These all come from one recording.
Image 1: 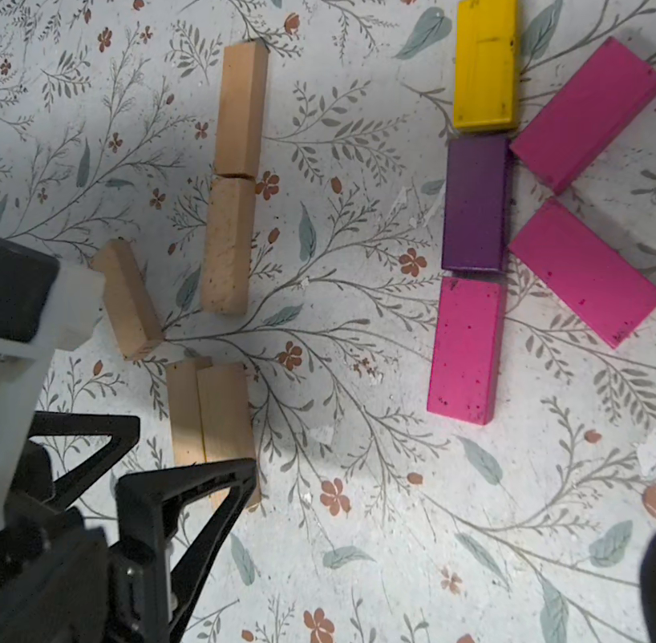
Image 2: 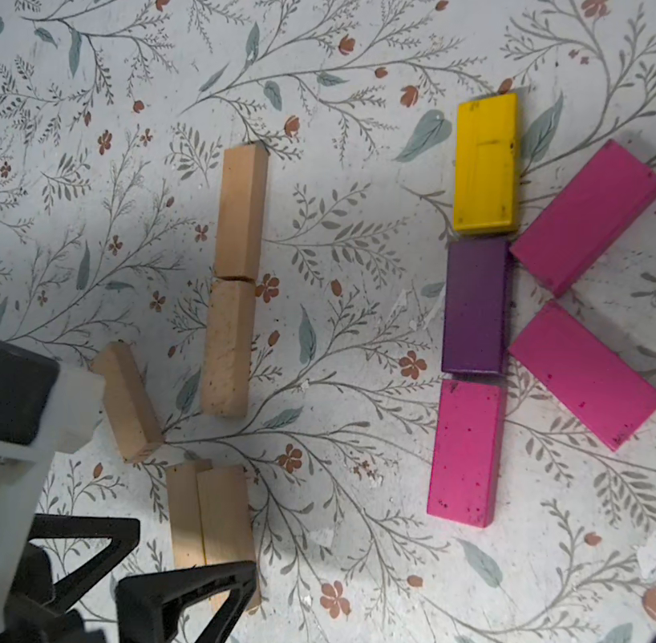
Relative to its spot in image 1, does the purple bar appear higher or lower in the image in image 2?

Lower.

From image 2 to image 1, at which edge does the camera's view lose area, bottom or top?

Top.

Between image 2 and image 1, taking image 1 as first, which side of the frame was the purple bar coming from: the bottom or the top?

The top.

